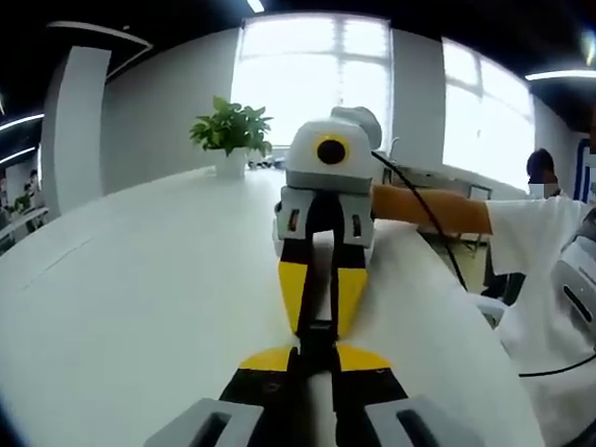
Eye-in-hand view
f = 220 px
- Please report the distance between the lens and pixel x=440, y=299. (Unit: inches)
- Along the camera's viewing axis, pixel x=440, y=299 is 6.6 inches out.
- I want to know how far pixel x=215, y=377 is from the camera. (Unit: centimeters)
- Along the camera's viewing axis, pixel x=215, y=377 is 10.0 centimeters out.
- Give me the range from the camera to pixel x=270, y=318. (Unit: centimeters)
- Along the camera's viewing axis, pixel x=270, y=318 is 15.4 centimeters out.
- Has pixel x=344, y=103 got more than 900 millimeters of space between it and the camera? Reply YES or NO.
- YES
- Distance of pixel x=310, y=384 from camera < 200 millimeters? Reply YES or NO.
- YES
